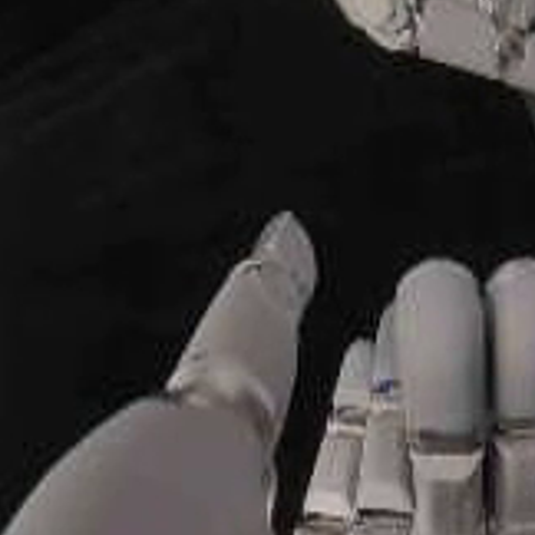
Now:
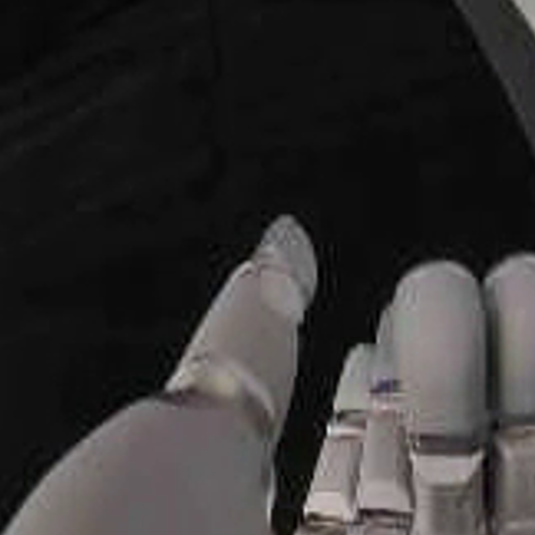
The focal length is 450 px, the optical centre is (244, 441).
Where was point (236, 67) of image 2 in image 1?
[253, 56]
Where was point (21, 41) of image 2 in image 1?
[38, 22]
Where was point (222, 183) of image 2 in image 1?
[238, 171]
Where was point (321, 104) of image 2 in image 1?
[338, 95]
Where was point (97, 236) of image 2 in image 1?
[113, 219]
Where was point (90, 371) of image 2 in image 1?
[105, 353]
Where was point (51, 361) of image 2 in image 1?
[65, 342]
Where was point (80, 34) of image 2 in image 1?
[98, 17]
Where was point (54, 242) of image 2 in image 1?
[70, 224]
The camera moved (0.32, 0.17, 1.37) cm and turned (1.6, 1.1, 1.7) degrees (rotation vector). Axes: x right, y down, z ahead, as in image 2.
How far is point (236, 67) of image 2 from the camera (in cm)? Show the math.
In image 1: (253, 56)
Lens distortion: too large to triangulate
Estimated depth: about 88.5 cm
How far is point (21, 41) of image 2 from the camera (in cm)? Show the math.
In image 1: (38, 22)
Lens distortion: too large to triangulate
Estimated depth: about 116.1 cm
